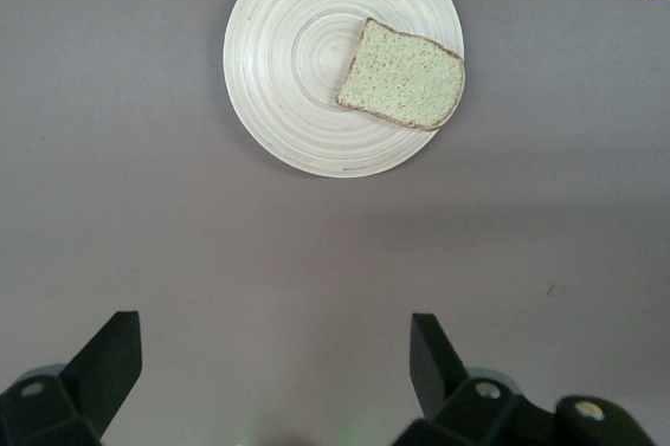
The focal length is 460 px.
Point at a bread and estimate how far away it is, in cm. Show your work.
Location: (404, 78)
Opposite edges: (353, 61), (460, 99)
Apparent size = √((460 - 353)² + (99 - 61)²) = 114 px
Actual size ≈ 14.2 cm
Depth = focal length · actual size / apparent size = 460 · 14.2 / 114 = 57.3 cm
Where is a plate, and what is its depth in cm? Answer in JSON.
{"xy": [302, 11], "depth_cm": 59.6}
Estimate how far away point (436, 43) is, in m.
0.561
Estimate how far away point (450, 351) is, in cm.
12.2
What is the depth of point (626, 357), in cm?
67.0
